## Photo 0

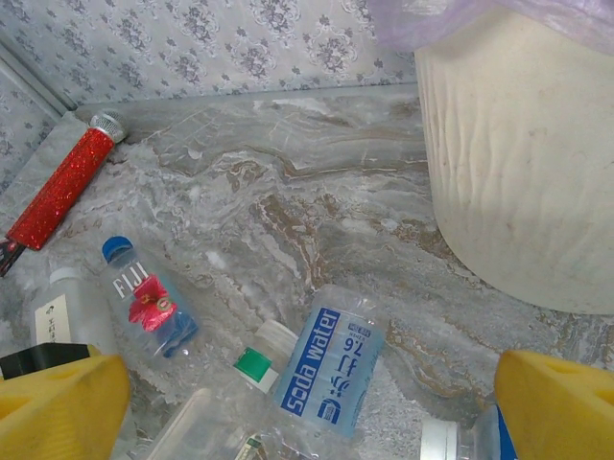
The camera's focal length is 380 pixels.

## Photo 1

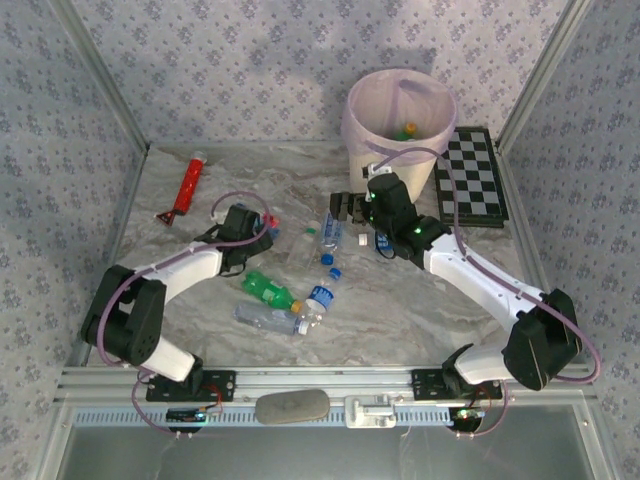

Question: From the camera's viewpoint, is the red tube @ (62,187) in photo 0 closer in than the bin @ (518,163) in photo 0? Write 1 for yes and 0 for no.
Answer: 0

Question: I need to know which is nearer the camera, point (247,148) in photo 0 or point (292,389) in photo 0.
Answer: point (292,389) in photo 0

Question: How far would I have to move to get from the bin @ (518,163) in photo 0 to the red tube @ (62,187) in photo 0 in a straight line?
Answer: 53.9 cm

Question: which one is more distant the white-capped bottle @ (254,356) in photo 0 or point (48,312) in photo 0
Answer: point (48,312) in photo 0

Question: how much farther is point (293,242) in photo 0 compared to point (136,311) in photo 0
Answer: 5.8 cm

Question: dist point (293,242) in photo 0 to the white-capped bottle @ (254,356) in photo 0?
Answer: 13.3 cm

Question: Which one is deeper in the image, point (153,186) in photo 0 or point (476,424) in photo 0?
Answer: point (153,186) in photo 0

